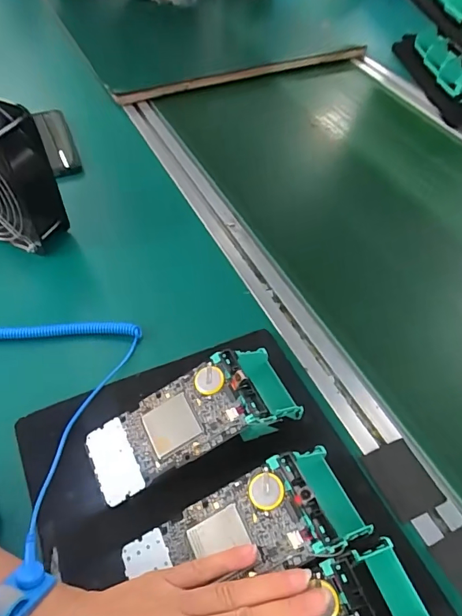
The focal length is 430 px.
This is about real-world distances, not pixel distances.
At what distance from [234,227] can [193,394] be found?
27.0 cm

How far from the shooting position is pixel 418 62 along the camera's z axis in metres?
0.85

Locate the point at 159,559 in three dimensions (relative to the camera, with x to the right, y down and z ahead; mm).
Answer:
(-51, 179, 288)

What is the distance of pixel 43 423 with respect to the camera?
35.8 centimetres

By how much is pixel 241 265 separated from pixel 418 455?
27.7 cm

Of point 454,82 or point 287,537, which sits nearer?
point 287,537

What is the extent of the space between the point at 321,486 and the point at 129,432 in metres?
0.16

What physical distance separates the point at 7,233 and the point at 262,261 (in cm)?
29.9

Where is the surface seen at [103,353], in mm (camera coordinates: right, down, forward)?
(-137, 50, 457)

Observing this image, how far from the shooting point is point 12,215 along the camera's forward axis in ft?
1.59

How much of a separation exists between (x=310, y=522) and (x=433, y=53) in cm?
84.9

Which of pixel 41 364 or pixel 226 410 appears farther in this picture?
pixel 41 364

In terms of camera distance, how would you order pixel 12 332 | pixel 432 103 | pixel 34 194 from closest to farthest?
pixel 12 332
pixel 34 194
pixel 432 103

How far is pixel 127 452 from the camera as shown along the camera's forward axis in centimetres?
33.6

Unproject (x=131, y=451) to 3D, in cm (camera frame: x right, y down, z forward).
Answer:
(-8.0, 11.7, 33.6)

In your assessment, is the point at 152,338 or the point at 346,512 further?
the point at 152,338

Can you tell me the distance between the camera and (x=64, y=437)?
0.34m

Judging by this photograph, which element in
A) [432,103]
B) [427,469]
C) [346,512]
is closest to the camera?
[346,512]

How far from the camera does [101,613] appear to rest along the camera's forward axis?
240 mm

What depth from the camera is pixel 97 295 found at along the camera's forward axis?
0.61 meters

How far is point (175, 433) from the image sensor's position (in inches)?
13.02

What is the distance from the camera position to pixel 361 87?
0.85 metres

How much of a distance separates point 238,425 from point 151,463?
75mm
